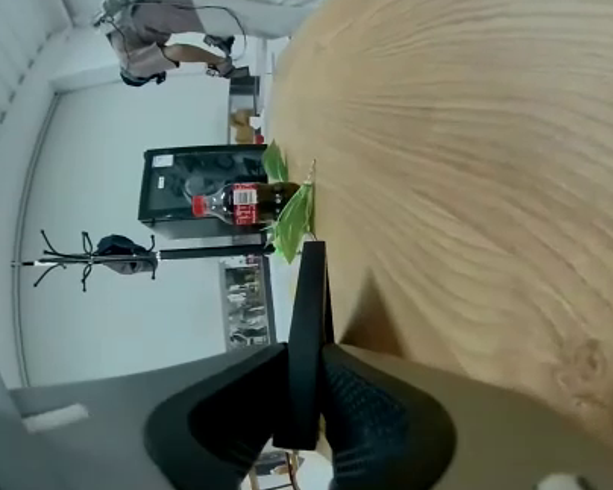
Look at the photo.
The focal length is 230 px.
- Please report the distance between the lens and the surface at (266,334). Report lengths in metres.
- 1.684 m.
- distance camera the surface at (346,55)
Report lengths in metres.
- 0.154 m.
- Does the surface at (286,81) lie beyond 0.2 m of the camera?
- Yes.
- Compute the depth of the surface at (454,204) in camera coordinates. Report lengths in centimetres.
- 8.3 cm.
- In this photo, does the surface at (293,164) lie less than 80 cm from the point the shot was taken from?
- Yes.
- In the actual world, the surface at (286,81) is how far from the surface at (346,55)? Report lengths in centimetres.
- 31.8 cm.
